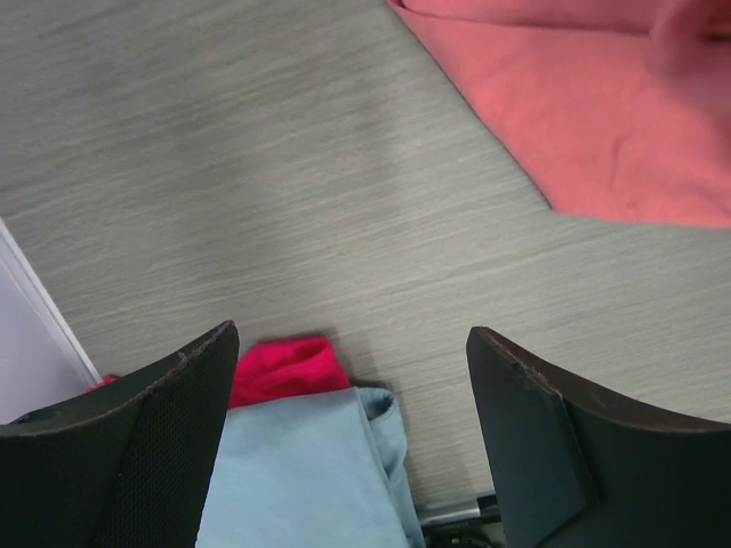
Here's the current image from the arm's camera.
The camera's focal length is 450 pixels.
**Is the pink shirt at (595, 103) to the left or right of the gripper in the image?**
right

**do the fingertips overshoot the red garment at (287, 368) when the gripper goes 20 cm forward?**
yes

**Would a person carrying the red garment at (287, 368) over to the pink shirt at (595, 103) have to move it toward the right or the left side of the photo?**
right

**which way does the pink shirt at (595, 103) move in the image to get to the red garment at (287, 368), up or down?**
down

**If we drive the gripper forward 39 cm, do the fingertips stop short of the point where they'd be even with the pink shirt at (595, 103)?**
no

